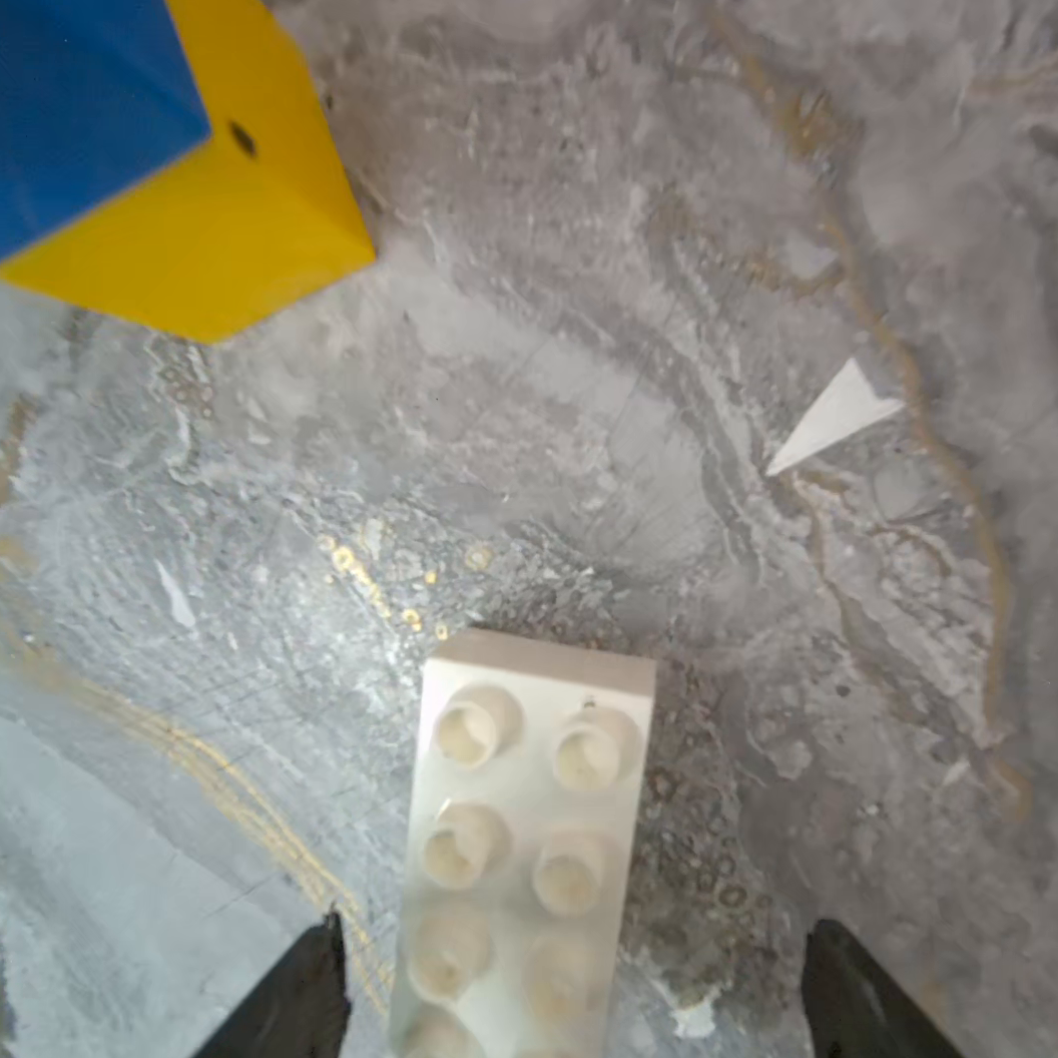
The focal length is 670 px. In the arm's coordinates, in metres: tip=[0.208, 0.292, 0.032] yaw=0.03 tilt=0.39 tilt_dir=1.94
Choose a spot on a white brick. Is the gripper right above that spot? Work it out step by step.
White brick: pixel (519, 886)
Going straight down, the gripper lands at: (582, 966)
Error right in the image ~ -0.009 m
Error up in the image ~ 0.011 m
Image right, in the arm's axes = (cos(yaw), sin(yaw)) = (cos(0.03), sin(0.03)) = (1.000, 0.030)
Image up, in the arm's axes = (-sin(yaw), cos(yaw)) = (-0.030, 1.000)
Move = error right * image right + error up * image up = -0.009 * (1.000, 0.030) + 0.011 * (-0.030, 1.000) = (-0.009, 0.011) m
Goal = tip + move = (0.208, 0.292) + (-0.009, 0.011) = (0.199, 0.303) m
Distance to move = sqrt((-0.009)**2 + 0.011**2) = 0.014 m
Lined up (within 0.02 m)? 0.014 < 0.02, so yes
